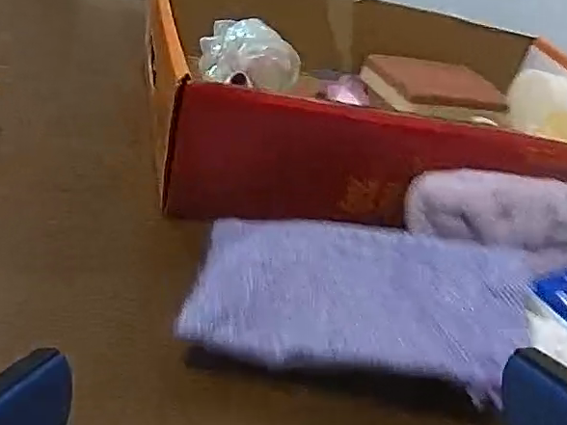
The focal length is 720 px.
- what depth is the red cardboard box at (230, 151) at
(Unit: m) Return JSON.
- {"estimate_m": 0.321}
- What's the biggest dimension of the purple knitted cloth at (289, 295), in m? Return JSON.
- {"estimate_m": 0.131}
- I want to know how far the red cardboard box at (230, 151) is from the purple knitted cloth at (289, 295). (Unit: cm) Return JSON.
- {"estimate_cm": 8.3}
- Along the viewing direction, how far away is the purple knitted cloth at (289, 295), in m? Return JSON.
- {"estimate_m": 0.264}
